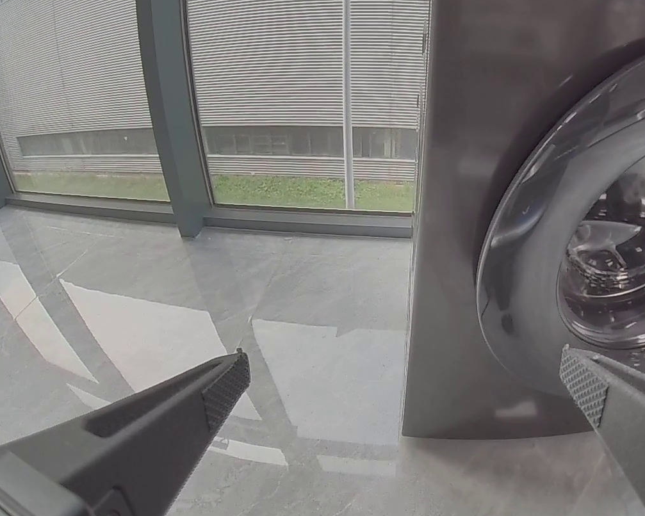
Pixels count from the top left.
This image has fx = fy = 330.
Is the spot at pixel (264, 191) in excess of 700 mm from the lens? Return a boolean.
True

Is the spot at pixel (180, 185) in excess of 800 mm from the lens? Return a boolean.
True

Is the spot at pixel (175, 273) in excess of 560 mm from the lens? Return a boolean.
True

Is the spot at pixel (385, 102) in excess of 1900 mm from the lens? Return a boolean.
False

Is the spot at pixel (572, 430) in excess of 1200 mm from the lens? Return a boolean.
False

